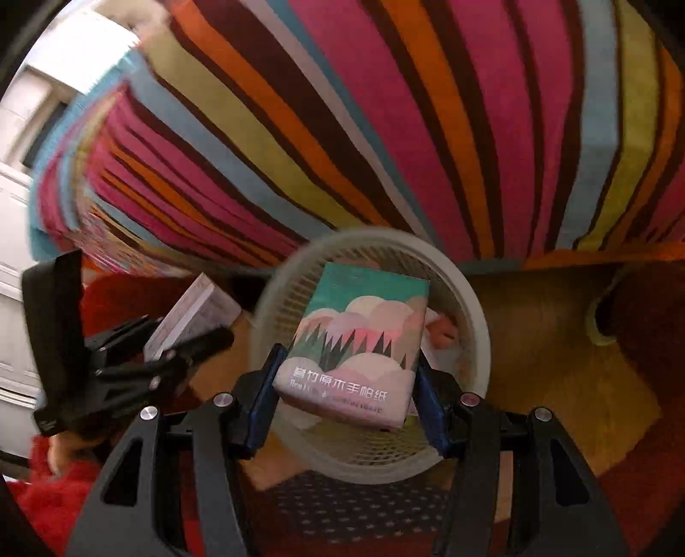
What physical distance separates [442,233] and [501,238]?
58 mm

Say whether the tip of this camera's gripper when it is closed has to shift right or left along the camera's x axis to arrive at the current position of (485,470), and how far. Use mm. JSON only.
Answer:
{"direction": "right", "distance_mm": 33}

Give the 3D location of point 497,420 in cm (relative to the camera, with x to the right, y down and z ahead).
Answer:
(4.6, 4.2, 6.3)

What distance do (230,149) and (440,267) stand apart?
7.28 inches

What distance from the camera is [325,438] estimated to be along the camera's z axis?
0.834 ft

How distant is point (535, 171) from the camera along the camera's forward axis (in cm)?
12.3

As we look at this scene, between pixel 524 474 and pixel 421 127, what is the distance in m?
0.158

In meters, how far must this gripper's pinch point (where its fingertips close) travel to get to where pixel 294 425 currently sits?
0.182

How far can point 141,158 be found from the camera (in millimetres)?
160

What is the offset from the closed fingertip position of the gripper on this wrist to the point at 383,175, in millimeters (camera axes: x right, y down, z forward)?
(23, -107, 34)

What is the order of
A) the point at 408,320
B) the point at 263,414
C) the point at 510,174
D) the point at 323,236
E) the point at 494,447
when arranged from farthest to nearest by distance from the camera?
the point at 323,236 → the point at 510,174 → the point at 408,320 → the point at 263,414 → the point at 494,447

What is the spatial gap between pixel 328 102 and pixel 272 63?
0.038 meters

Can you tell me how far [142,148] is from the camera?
0.489 ft

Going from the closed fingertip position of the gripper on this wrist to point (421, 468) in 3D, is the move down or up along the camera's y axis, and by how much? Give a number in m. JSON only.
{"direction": "down", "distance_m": 0.115}

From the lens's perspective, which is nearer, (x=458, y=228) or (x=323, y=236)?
(x=458, y=228)

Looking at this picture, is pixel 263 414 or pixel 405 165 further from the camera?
pixel 405 165

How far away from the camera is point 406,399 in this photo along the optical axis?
8.2cm

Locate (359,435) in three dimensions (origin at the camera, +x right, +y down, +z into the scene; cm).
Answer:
(1.5, 17.8, 26.9)

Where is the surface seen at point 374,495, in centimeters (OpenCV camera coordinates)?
(3.2, 24.5, 23.0)

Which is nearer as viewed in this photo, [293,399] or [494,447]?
[494,447]

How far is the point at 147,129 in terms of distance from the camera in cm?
13.1

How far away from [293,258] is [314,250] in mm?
28

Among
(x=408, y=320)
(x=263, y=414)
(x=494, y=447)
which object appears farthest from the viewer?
(x=408, y=320)

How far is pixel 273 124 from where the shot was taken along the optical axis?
0.134 meters

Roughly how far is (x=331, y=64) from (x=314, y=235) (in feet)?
0.576

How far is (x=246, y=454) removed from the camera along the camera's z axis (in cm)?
6.3

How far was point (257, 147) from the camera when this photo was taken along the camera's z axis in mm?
152
